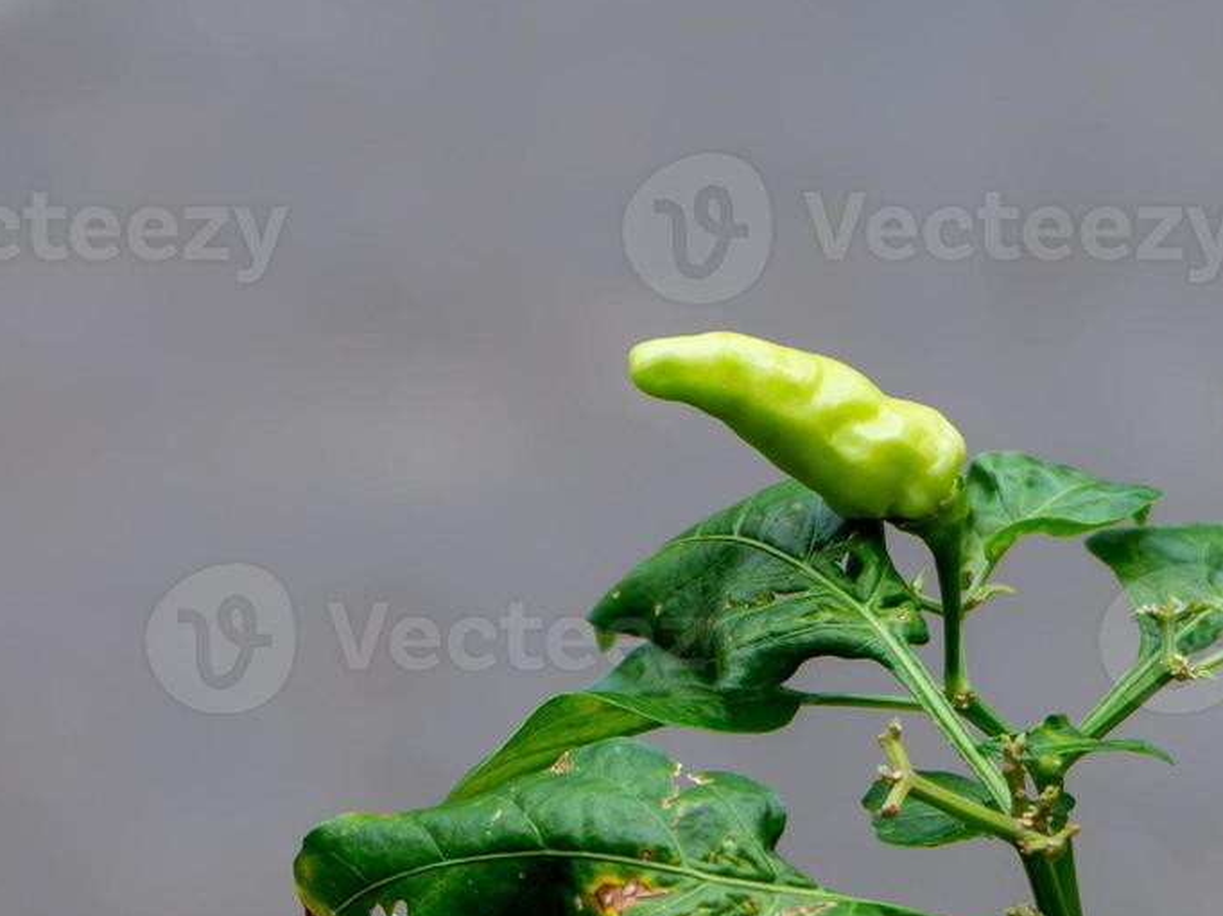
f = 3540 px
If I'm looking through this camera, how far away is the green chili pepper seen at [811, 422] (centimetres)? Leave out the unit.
39.5
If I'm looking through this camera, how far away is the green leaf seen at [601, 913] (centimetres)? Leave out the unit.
38.0
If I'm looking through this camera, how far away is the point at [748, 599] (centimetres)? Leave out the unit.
41.2
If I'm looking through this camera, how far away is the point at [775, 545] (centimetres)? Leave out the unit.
41.9
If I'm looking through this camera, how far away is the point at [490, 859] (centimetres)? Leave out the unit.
38.5
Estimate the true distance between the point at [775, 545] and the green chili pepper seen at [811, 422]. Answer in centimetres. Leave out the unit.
2.8
